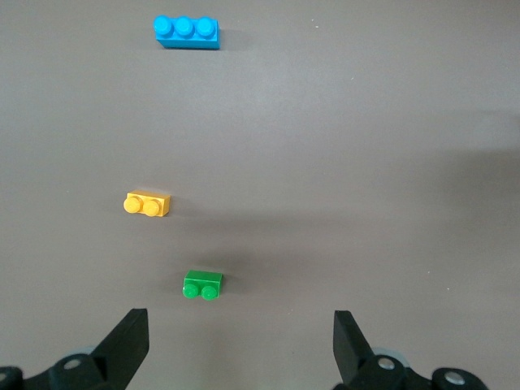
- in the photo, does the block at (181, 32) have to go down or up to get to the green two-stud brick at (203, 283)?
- down
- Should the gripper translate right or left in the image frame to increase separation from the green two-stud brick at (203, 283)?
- right
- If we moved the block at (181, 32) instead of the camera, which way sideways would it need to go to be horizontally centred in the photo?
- right
